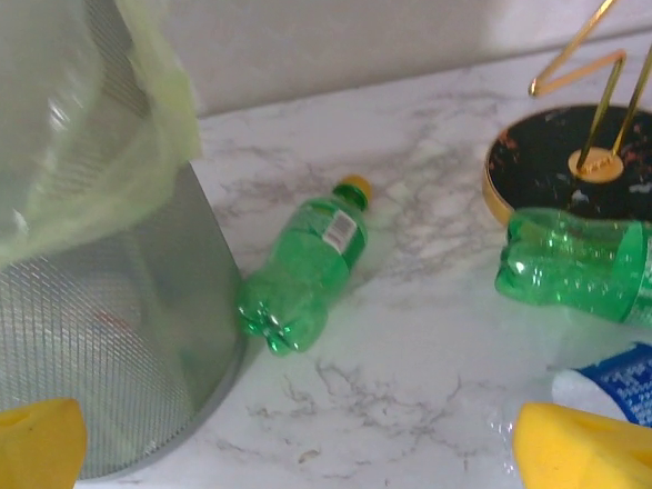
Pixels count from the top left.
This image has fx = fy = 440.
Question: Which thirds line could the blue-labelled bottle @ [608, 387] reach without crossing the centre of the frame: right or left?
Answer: right

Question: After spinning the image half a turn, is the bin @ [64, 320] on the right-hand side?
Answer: yes

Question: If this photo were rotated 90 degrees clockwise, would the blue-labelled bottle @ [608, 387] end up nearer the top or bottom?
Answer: bottom

